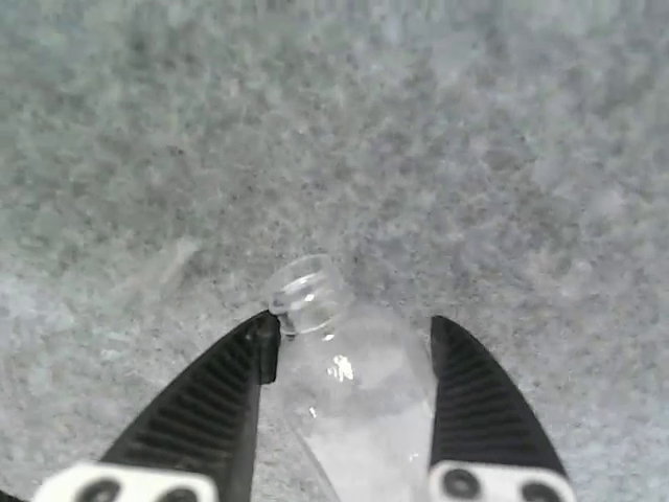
> Tell me which of pixel <478, 129> and pixel <79, 352> is more distant from the lens.
Pixel <79, 352>.
> What distance is pixel <607, 138> from the camera at?
12.0 cm.
> Give the depth of pixel <336, 93> relative to the camera.
11.5 cm.
> ok so pixel <153, 260> and pixel <123, 42>, which one is further away from the camera in this shot
Pixel <153, 260>.
> How long would a straight line from pixel <79, 352> to pixel <95, 108> be?
7.8 cm.
> How far into the scene is pixel <95, 108>, counting from the camera?
11.7 cm.
> Pixel <478, 129> is how far from pixel <123, 42>?
8.7 cm.
> How far is it from pixel <607, 138> over to pixel <336, 93>?
7.0 cm.
